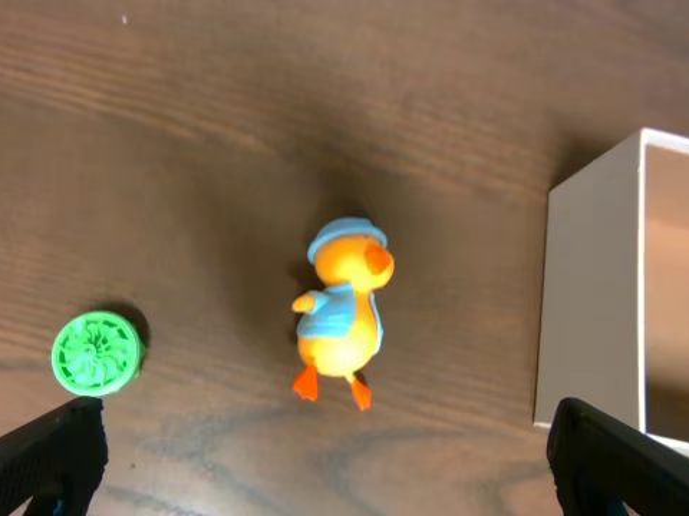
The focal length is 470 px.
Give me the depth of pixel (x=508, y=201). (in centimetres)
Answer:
Roughly 38.6 cm.
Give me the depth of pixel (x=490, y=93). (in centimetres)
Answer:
Roughly 41.2 cm.
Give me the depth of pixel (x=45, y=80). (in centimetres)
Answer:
Roughly 34.7 cm.
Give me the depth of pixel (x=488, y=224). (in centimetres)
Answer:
Roughly 37.7 cm.
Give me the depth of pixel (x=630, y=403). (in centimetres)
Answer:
Roughly 25.3 cm.
